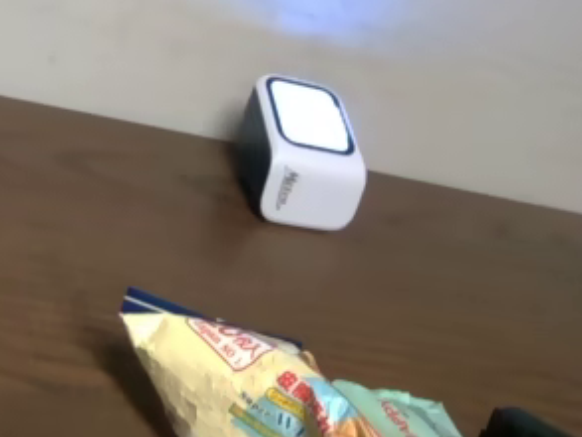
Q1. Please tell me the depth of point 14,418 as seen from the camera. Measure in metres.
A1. About 0.278 m from the camera.

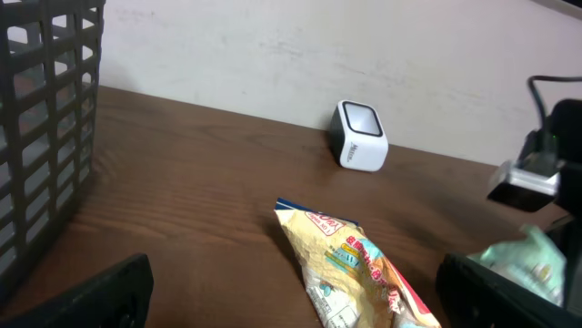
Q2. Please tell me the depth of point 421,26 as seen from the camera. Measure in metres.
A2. About 0.553 m from the camera.

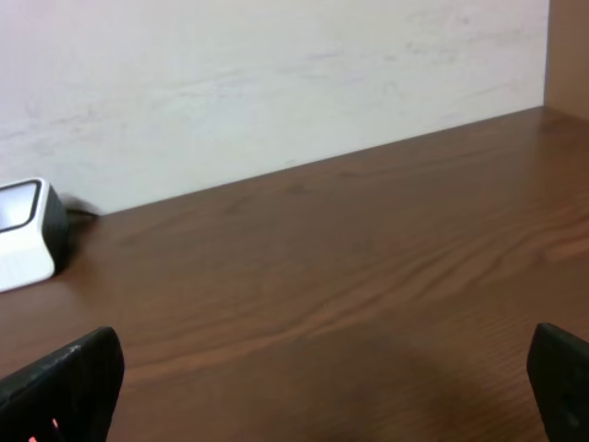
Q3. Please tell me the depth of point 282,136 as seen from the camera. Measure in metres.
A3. About 0.567 m from the camera.

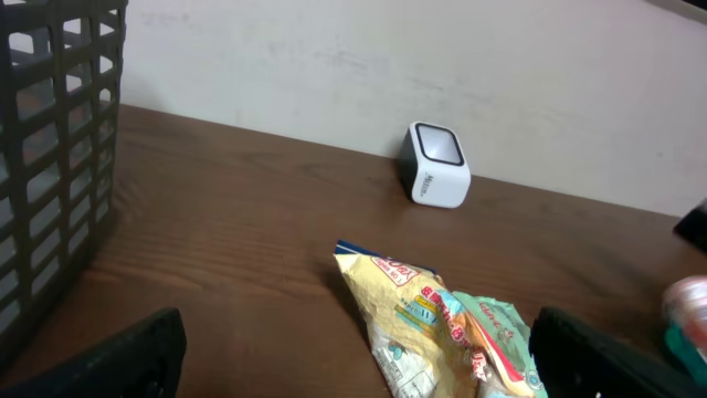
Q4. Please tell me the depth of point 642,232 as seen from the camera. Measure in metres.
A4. About 0.694 m from the camera.

